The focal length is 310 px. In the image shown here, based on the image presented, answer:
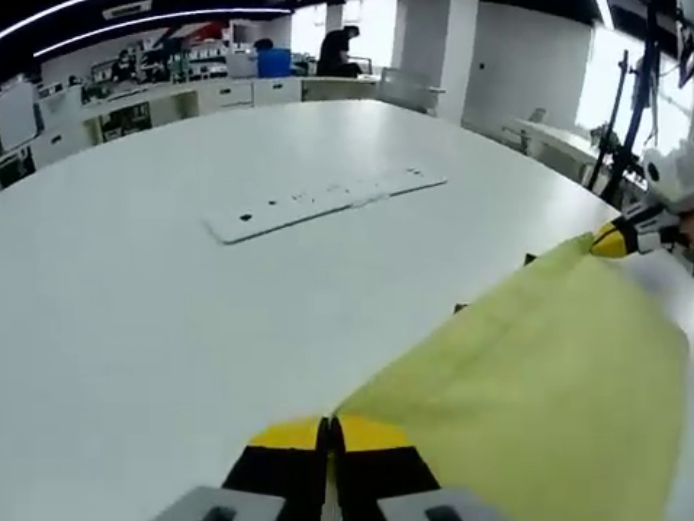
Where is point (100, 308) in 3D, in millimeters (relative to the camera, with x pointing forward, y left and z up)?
(154, 164, -28)

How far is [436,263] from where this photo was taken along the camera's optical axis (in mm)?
228

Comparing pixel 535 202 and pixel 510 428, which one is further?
pixel 535 202

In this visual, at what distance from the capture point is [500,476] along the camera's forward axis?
0.314ft

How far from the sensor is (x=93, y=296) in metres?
0.161

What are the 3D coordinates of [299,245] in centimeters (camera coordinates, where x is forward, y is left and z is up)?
(22.9, 3.5, 1.1)

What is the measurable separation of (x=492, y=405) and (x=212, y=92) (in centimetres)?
211.2

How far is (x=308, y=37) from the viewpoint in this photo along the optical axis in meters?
4.822

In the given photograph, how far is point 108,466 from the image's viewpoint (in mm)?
82

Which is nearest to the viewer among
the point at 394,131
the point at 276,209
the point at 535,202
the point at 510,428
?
the point at 510,428

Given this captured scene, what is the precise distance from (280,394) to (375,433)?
0.184 feet

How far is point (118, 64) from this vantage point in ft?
9.976

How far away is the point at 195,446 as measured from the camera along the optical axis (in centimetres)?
10.3

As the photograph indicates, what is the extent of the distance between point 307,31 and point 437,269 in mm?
6440

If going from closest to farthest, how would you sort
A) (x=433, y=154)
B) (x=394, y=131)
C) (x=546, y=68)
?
(x=433, y=154) → (x=394, y=131) → (x=546, y=68)

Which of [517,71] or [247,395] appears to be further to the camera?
[517,71]

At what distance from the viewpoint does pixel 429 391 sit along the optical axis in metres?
0.130

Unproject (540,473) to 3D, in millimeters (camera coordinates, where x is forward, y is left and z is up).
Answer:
(95, -94, -96)

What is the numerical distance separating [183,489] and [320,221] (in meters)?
0.220

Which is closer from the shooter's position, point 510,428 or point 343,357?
point 510,428

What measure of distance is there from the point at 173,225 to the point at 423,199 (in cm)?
24.9

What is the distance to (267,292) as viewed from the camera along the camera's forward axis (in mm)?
186

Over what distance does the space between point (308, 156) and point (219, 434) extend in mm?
357
